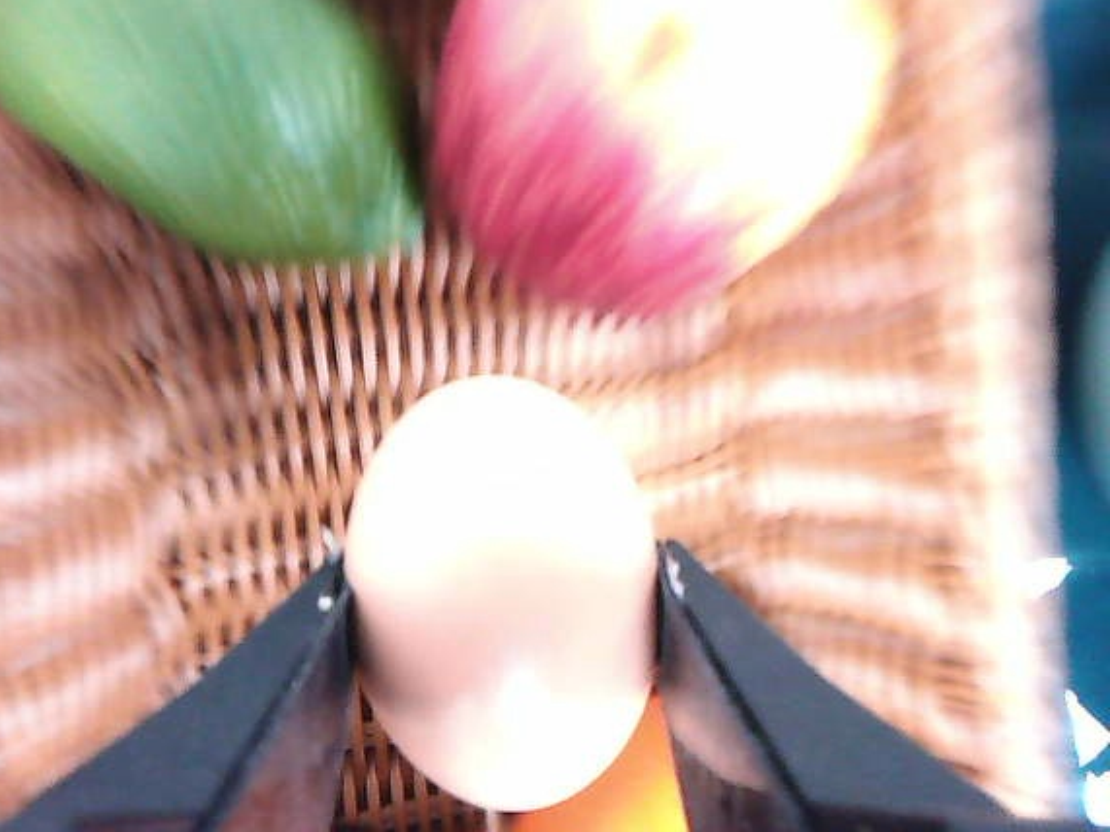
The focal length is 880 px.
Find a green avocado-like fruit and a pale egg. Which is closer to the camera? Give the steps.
Green avocado-like fruit: pixel (152, 35), depth ≈ 13.6 cm
Pale egg: pixel (502, 554), depth ≈ 9.7 cm
Compare the depths: 9.7 < 13.6
Closer: pale egg
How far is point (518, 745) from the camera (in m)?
0.099
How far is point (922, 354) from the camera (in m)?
0.166
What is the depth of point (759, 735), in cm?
7.6
